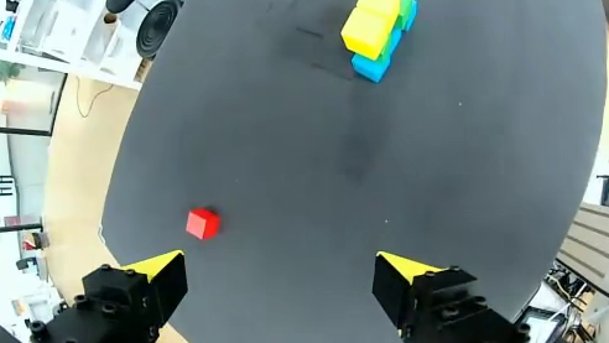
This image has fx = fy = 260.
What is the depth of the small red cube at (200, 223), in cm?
33.3
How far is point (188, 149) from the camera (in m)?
0.36
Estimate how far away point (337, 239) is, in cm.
27.7
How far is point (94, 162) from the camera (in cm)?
175.4
